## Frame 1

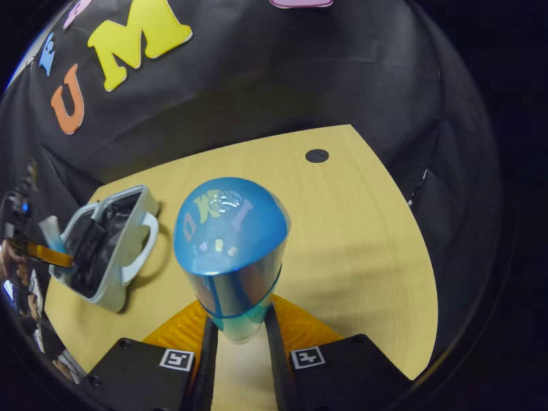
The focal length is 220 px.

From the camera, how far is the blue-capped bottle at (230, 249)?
roughly 2.5 in
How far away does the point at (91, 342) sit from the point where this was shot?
roughly 9.6 in
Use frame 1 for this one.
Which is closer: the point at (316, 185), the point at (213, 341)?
the point at (213, 341)
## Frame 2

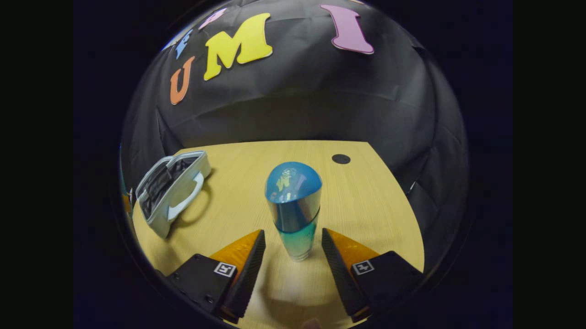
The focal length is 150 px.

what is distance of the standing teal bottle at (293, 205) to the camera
roughly 3.3 in
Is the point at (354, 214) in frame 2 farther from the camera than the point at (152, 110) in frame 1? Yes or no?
no
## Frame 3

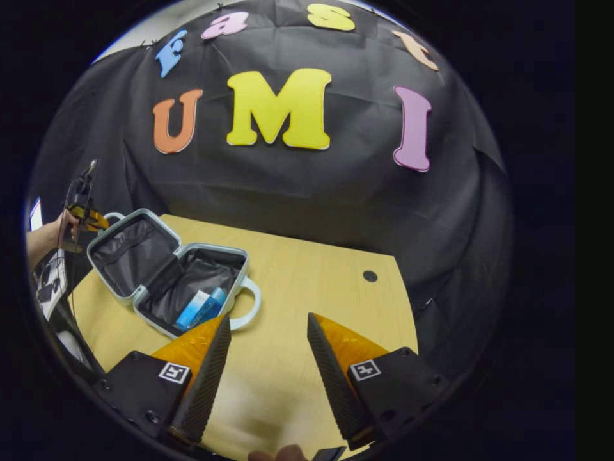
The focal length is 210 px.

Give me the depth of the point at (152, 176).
roughly 27.3 in
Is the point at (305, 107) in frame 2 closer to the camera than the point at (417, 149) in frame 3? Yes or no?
yes
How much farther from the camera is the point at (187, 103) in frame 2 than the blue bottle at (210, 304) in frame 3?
6.4 in
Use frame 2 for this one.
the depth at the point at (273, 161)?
roughly 17.8 in
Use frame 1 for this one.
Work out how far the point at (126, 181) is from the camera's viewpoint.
roughly 27.4 in
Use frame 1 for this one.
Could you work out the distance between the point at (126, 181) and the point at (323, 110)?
roughly 29.1 in
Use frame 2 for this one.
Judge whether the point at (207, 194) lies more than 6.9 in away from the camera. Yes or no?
yes
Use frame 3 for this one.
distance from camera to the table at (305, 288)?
roughly 22.3 in
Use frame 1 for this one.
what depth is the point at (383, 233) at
roughly 13.5 in
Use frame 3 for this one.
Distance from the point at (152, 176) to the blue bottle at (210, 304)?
roughly 28.1 in
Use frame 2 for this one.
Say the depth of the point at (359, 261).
roughly 3.3 in
